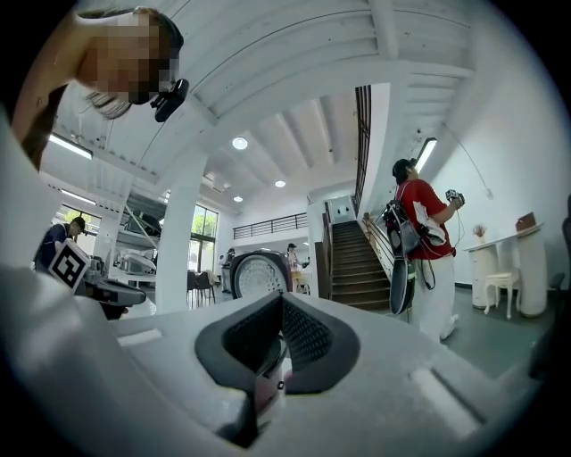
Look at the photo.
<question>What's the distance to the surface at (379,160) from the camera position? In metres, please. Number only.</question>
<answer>1.8</answer>
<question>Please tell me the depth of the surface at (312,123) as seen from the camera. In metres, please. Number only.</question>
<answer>4.5</answer>
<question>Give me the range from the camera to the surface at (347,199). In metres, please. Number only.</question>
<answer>6.4</answer>
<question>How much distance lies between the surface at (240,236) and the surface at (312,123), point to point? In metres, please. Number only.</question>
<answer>6.7</answer>
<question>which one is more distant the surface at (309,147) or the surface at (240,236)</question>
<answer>surface at (240,236)</answer>
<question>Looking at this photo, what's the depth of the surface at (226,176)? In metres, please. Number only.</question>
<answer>6.2</answer>
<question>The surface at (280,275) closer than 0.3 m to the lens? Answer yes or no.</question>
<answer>no</answer>
